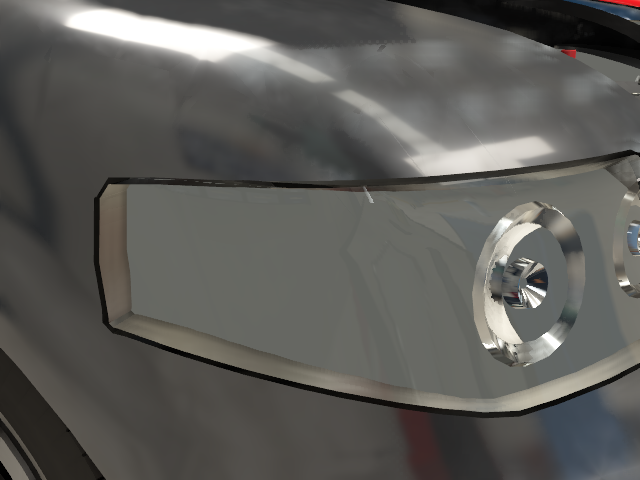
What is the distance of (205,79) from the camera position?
354 mm

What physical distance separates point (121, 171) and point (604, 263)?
1.223 feet

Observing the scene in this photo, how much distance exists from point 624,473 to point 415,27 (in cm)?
35.9

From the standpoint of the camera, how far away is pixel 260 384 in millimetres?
379

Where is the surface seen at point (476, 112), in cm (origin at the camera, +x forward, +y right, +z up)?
(39.3, 10.4, 8.4)

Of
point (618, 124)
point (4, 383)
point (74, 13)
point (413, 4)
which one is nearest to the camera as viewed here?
point (74, 13)

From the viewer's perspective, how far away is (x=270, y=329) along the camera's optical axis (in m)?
0.399

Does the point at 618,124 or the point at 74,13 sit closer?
the point at 74,13

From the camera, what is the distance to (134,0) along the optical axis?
386mm

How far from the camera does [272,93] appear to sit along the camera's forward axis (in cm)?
35.4

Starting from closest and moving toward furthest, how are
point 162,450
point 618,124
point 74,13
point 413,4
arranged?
point 74,13
point 162,450
point 618,124
point 413,4

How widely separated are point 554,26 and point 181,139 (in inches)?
61.65

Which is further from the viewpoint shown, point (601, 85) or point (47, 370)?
point (601, 85)

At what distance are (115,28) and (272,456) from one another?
0.955 ft

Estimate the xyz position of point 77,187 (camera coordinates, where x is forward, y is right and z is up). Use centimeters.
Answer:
(37.0, -15.1, 3.3)

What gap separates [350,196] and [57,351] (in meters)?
0.223

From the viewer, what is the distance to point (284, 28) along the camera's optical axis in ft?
1.259

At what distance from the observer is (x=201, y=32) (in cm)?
36.8

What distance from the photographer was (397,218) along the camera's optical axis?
390 millimetres

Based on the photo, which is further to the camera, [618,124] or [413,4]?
[413,4]

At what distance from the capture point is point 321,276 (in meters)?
0.388

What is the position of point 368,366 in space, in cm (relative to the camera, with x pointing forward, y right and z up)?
(40.4, 3.3, -8.6)

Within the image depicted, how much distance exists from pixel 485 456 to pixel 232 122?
0.892 feet
